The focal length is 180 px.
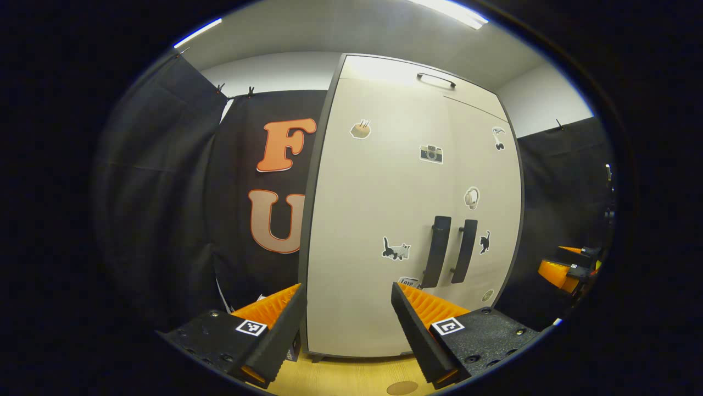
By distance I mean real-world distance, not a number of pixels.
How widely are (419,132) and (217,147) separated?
2.999ft

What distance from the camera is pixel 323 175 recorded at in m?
0.29

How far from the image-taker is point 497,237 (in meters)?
0.27

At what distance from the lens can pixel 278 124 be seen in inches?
28.81

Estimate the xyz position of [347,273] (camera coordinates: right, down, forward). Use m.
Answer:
(-0.004, 0.138, 0.274)

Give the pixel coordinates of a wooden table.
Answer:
(351, 376)

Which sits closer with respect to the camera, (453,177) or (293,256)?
(453,177)

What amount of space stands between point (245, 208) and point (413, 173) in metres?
0.73

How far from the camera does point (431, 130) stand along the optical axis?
0.29 m

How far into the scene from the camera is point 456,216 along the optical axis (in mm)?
277

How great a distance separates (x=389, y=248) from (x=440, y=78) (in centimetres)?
51.5

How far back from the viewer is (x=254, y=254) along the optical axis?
0.69 metres

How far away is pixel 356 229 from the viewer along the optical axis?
279mm

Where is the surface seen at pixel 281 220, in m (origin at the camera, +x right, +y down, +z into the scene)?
(-0.290, 0.093, 0.695)

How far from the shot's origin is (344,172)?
288 millimetres

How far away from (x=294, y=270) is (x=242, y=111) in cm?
97.2

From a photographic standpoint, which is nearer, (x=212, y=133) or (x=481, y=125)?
(x=481, y=125)
